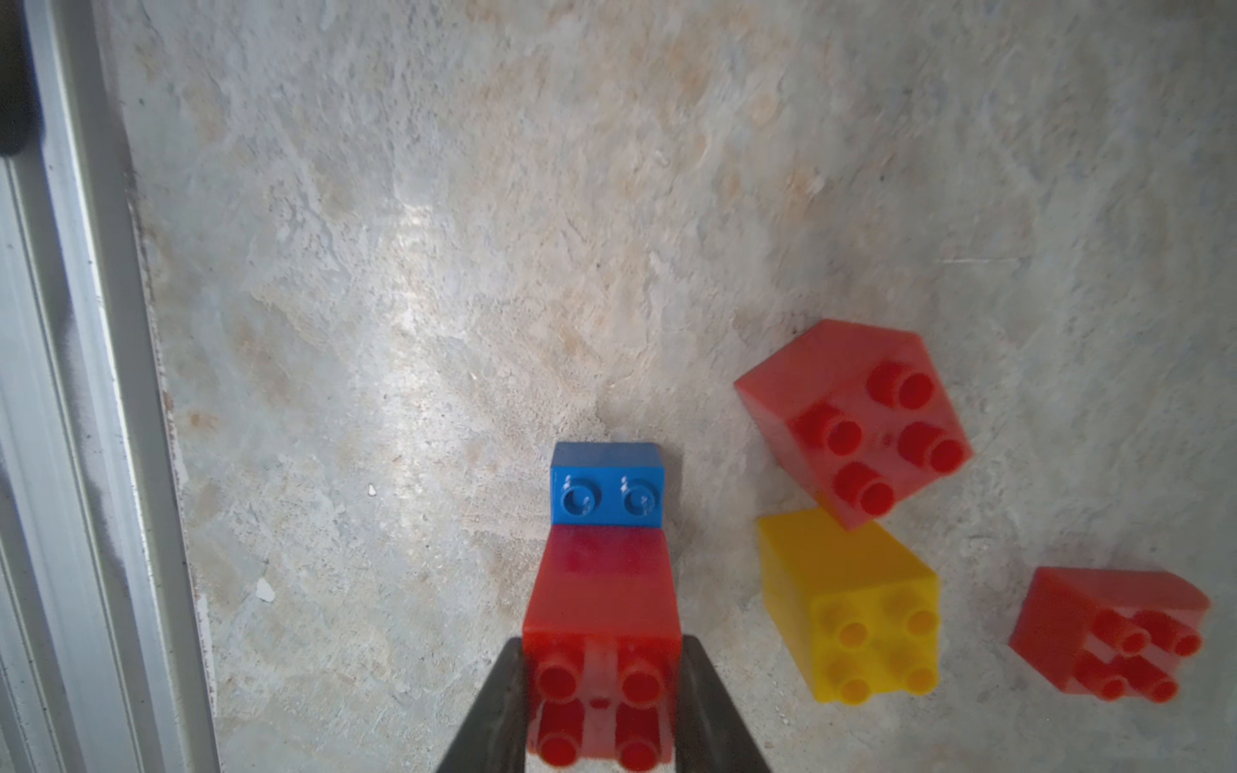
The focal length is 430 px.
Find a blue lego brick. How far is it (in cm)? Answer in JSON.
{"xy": [607, 478], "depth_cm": 11.8}
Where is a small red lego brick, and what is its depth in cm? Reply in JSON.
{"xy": [1105, 632], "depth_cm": 13.2}
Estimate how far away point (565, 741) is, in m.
0.084
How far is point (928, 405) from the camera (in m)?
0.092
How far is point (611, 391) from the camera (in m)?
0.131
